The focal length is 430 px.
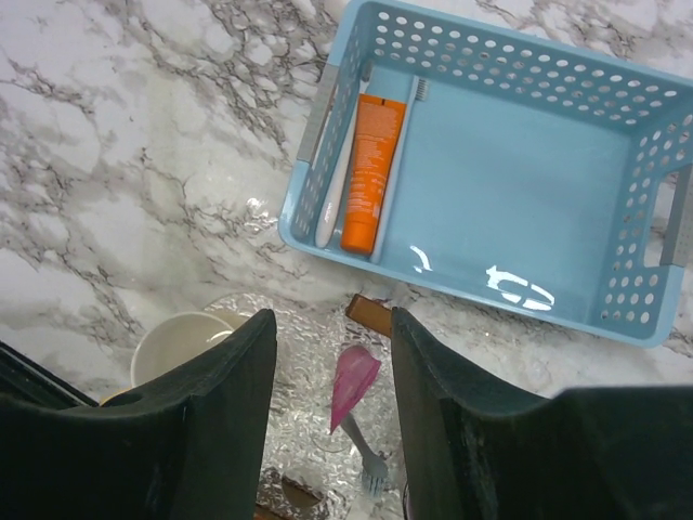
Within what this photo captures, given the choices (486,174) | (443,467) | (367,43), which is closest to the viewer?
(443,467)

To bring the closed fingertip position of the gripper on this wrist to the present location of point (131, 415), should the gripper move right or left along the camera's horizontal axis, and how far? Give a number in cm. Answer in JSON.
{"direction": "left", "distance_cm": 2.4}

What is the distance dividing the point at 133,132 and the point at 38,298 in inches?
7.06

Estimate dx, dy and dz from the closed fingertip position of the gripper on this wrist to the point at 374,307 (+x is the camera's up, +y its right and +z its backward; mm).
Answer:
(-13, 24, -163)

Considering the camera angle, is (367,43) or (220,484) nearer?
(220,484)

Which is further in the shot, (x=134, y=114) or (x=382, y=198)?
(x=134, y=114)

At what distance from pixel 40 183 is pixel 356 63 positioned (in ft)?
1.052

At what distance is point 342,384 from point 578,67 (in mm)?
308

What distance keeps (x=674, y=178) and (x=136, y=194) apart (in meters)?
0.512

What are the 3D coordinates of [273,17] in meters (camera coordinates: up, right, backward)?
(0.243, -0.076, -0.417)

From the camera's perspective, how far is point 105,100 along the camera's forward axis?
410mm

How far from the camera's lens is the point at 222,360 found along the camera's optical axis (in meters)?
0.097

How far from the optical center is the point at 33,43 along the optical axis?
41.5 cm

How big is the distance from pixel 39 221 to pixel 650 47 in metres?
0.617

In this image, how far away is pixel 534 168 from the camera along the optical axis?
40.0cm

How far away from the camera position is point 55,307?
0.390m

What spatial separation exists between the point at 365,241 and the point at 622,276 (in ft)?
0.726

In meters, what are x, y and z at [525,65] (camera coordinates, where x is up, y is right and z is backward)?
(0.165, 0.147, -0.352)

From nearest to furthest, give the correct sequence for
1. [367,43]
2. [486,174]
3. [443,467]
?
[443,467]
[367,43]
[486,174]

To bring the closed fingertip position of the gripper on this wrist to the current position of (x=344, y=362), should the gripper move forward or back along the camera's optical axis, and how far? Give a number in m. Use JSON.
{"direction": "forward", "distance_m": 0.144}

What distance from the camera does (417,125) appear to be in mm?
404

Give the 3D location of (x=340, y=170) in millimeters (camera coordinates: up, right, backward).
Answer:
(86, -9, -394)

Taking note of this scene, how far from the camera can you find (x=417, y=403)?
8.8 centimetres

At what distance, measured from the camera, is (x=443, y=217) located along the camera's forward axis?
1.298 ft

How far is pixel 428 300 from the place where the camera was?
391 millimetres

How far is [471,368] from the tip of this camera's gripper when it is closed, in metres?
0.067

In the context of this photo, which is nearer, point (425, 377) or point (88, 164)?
point (425, 377)
